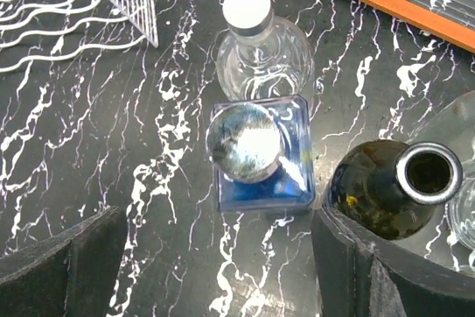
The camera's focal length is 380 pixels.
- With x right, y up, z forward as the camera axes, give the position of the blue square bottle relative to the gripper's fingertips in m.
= (0.018, 0.025, 0.014)
